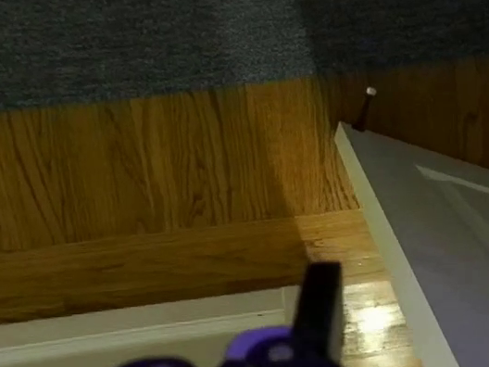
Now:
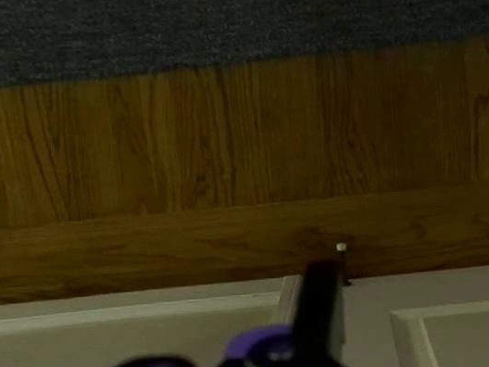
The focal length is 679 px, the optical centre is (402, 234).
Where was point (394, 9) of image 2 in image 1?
[388, 32]
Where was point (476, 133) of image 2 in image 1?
[465, 150]
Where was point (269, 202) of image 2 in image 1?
[266, 219]
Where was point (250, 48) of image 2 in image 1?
[245, 71]
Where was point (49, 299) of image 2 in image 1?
[49, 317]
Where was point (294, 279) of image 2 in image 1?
[293, 289]
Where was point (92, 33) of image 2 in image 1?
[81, 58]
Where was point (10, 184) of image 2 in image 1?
[2, 209]
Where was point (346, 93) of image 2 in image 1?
[341, 113]
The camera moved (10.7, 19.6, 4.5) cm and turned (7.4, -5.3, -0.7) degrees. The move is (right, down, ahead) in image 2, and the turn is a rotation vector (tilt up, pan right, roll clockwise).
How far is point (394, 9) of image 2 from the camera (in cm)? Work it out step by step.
Same point in image 1: (388, 32)
Lens distortion: small
Corrected for the turn = (388, 32) rotated by (-7.4, 5.3, 0.7) degrees = (452, 124)
Shift in y = 124 - 9 = 115 px
Pixels from centre = 124 - 234 = -110 px
Depth = (focal length * move down - pixels from centre * move ahead) / shift = (679 * 19.6 - (-110) * 4.5) / 115 = (13308.4 - (-495)) / 115 = 13803.4 / 115 = 120.0 cm
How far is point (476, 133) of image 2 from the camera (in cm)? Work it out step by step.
Same point in image 1: (465, 150)
Lens distortion: small
Corrected for the turn = (465, 150) rotated by (-7.4, 5.3, 0.7) degrees = (529, 239)
Shift in y = 239 - 133 = 106 px
Pixels from centre = 239 - 234 = 5 px
Depth = (focal length * move down - pixels from centre * move ahead) / shift = (679 * 19.6 - 5 * 4.5) / 106 = (13308.4 - 22.5) / 106 = 13285.9 / 106 = 125.3 cm
